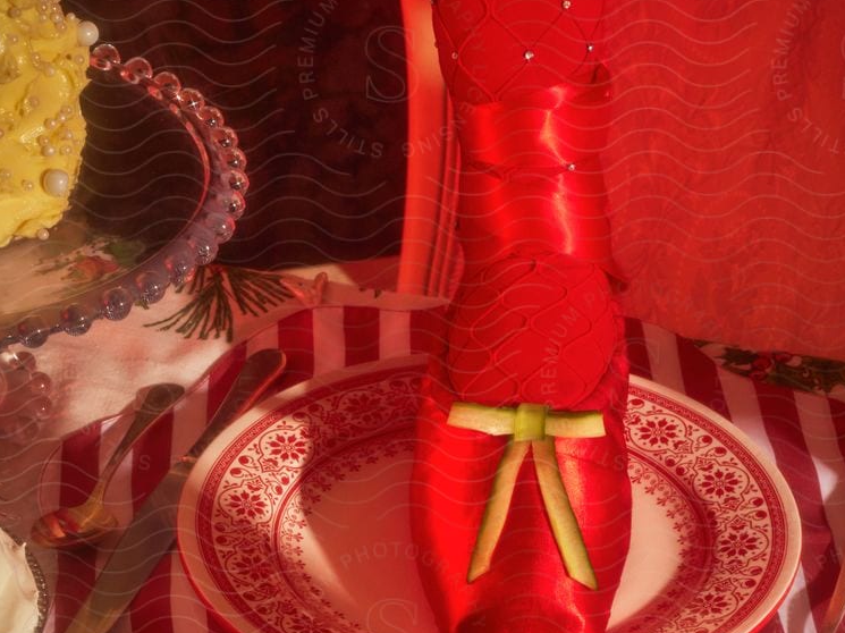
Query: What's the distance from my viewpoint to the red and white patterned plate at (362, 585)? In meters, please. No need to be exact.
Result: 0.95 m
